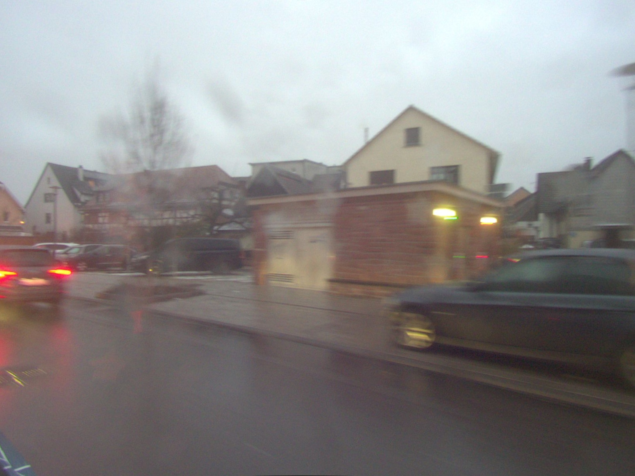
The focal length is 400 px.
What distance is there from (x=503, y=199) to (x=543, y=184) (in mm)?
39799

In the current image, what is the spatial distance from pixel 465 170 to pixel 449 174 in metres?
0.94

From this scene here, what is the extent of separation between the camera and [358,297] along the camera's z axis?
10.8 meters

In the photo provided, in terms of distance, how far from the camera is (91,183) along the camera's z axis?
65.3m

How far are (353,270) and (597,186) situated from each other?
34.9 metres

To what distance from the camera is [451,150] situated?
78.5 feet

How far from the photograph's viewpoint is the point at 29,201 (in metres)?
59.2

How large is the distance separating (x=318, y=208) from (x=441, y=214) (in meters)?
3.87

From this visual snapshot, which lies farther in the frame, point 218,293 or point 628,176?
point 628,176

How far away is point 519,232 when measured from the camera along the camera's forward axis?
7297 mm

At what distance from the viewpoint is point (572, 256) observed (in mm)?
4582

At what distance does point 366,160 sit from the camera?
26121 millimetres

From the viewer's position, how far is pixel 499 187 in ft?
48.4

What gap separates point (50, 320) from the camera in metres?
8.44

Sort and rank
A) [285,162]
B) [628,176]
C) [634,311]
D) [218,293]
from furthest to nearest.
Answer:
[285,162] → [628,176] → [218,293] → [634,311]

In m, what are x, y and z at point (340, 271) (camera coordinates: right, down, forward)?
(0.66, 0.95, 11.62)

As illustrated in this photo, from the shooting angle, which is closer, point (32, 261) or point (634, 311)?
point (634, 311)

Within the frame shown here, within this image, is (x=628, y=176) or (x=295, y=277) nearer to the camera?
(x=295, y=277)

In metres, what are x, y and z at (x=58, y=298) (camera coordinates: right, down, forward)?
(-5.78, 1.32, 8.64)

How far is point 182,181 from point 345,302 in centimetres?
623

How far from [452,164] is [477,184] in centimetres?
188

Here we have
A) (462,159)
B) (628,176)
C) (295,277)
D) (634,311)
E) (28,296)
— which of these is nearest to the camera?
(634,311)

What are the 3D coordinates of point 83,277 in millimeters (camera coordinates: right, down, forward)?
(-5457, 907, 9079)
